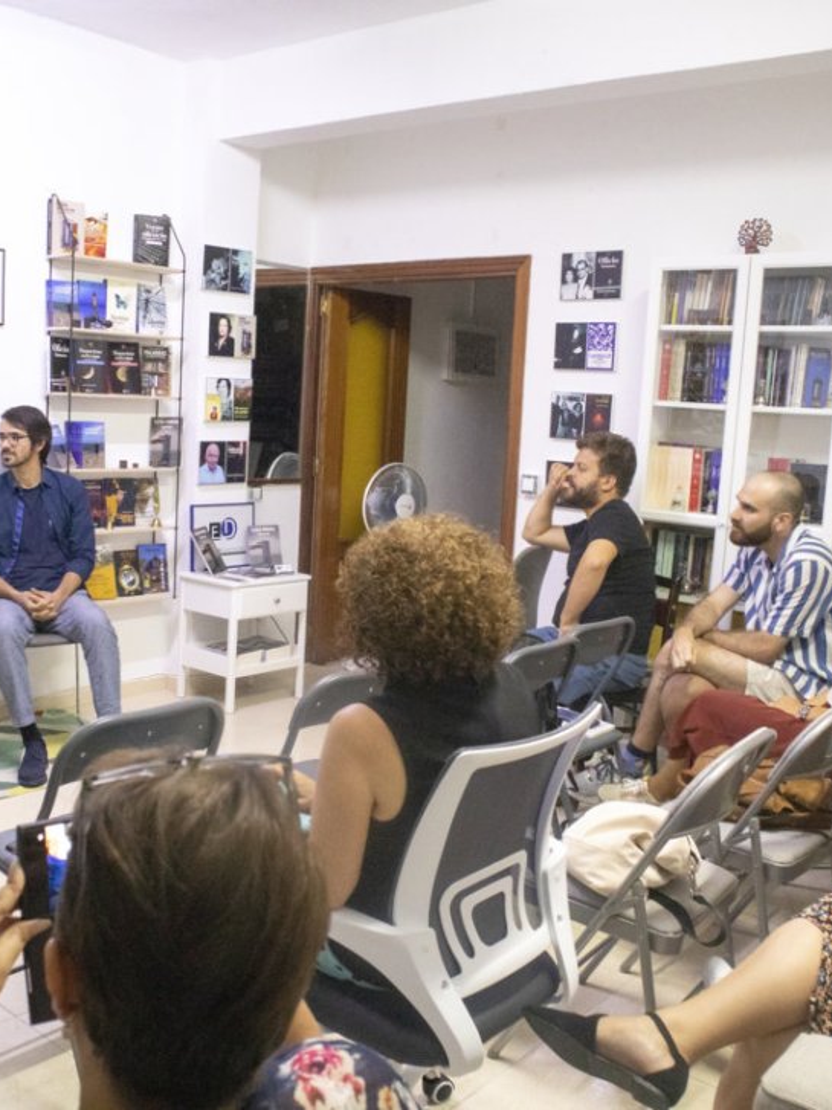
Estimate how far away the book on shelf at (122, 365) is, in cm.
519.9
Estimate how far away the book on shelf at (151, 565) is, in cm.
548.4
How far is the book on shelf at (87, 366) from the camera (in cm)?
507.0
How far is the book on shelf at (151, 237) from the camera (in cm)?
525.4
